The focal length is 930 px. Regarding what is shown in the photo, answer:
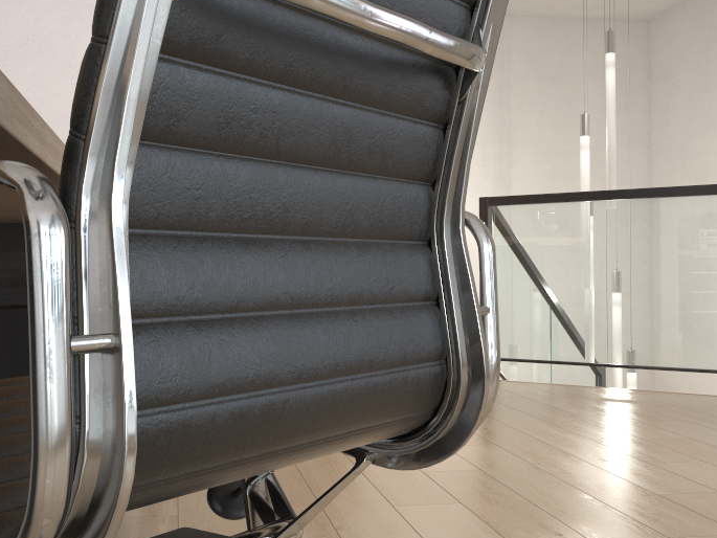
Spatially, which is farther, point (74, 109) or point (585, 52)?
point (585, 52)

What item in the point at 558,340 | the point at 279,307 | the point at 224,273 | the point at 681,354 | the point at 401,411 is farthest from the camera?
the point at 558,340

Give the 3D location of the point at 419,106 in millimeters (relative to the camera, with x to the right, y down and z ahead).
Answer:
(56, -151, 863)

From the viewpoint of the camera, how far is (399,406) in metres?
0.87

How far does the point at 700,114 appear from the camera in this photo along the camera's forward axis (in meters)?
7.21

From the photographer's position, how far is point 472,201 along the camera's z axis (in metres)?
7.14

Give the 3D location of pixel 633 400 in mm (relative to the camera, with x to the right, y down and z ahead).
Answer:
(1255, 600, 4316)

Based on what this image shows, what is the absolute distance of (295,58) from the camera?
0.70 metres

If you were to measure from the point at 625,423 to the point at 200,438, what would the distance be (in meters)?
3.27

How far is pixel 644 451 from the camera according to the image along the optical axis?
3102 millimetres

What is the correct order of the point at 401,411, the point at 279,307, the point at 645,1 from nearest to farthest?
the point at 279,307 → the point at 401,411 → the point at 645,1

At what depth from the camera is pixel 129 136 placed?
561mm

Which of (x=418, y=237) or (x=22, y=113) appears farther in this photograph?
(x=418, y=237)

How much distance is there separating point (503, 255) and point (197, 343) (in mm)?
4567

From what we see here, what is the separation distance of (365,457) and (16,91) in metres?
0.51

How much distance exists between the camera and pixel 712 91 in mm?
7054

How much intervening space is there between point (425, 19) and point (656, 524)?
1732 mm

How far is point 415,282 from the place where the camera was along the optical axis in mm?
896

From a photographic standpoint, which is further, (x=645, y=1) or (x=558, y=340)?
(x=645, y=1)

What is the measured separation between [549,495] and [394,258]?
70.7 inches

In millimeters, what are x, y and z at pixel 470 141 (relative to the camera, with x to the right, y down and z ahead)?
(110, -125, 920)

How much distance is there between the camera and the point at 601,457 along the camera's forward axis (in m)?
3.00

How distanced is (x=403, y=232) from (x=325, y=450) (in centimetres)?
22
